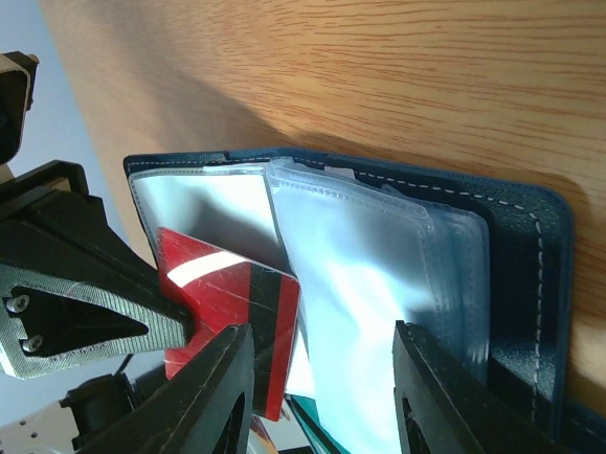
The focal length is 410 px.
How far the fingers are from the red card? Approximately 5.6 centimetres.
